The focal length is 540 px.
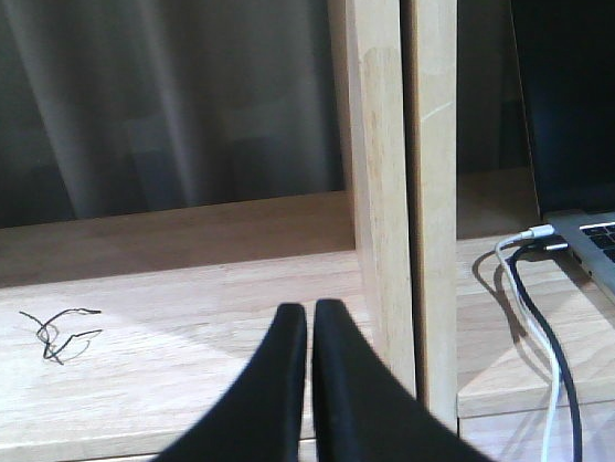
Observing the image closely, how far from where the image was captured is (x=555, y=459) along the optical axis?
1.138ft

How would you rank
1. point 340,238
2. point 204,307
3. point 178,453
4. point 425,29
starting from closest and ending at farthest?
point 178,453
point 425,29
point 204,307
point 340,238

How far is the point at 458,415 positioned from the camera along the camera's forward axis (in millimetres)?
330

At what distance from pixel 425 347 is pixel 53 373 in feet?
0.816

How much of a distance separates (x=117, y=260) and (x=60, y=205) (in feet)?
0.696

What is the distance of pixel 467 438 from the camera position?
13.37 inches

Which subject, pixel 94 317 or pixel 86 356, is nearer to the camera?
pixel 86 356

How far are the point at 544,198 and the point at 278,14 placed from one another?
327 millimetres

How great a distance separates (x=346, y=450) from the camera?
6.7cm

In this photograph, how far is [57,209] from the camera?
0.669 metres

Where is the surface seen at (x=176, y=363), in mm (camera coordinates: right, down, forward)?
(-88, 88, 372)

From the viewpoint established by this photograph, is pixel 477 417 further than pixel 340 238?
No

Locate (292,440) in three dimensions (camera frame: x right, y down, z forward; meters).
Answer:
(-0.002, 0.027, 0.072)

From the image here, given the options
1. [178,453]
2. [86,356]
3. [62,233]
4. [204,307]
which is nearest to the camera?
[178,453]

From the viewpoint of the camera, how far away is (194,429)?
7.4 cm

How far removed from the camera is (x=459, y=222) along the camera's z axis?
1.622ft

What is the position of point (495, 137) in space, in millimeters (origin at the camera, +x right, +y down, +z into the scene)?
(213, -106, 618)

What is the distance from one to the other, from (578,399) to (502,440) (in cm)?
5.1

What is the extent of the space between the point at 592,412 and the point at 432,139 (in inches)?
8.03

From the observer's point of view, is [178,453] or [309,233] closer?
[178,453]

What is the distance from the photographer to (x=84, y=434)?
330 mm

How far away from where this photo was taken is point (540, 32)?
0.454m

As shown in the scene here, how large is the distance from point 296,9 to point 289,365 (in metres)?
0.547
